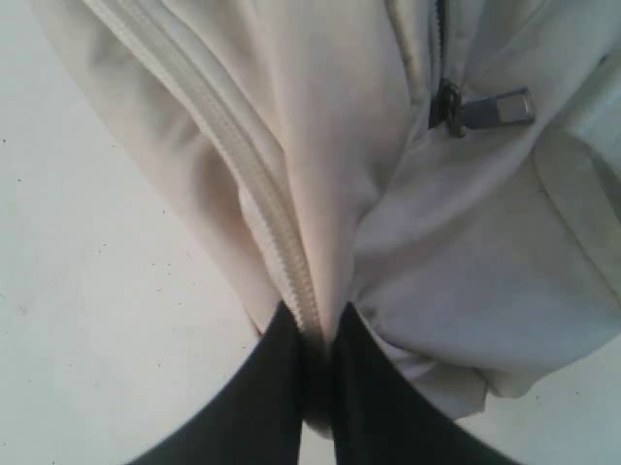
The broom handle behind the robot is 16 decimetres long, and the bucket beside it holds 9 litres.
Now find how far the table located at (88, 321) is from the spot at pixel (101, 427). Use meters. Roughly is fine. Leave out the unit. 0.05
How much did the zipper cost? I can't tell its price from the photo.
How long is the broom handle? The broom handle is 16 decimetres long.
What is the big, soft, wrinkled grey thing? It is a crumpled fabric item, perhaps a jacket or a bag.
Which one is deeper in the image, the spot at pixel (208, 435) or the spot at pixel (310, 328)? spot at pixel (310, 328)
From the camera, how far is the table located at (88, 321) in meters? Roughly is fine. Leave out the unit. 0.25
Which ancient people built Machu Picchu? The Inca
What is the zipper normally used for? It is used to open and close an item by joining two edges.
